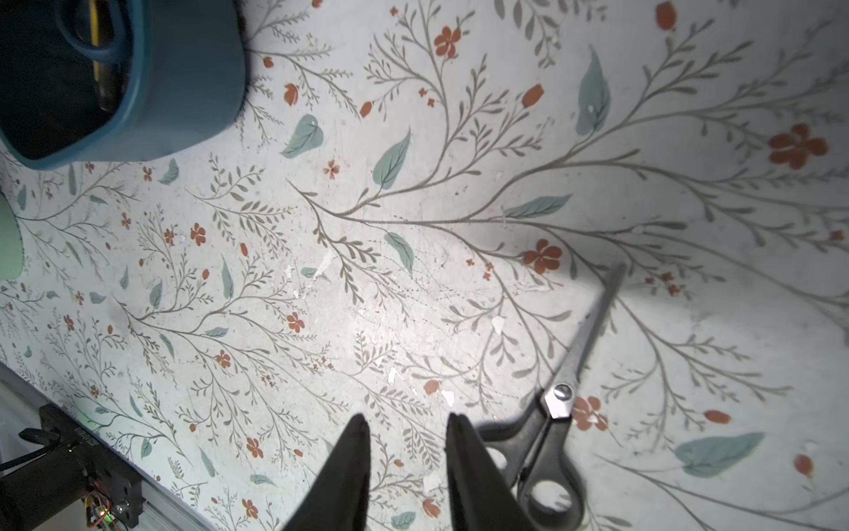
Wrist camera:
the large black-handled scissors at (529,439) offset above or below gripper aim (wrist camera) (m): 0.057 down
the large black-handled scissors at (529,439) side relative to gripper (left/right): right
distance from camera to the large black-handled scissors at (529,439) (m): 0.153
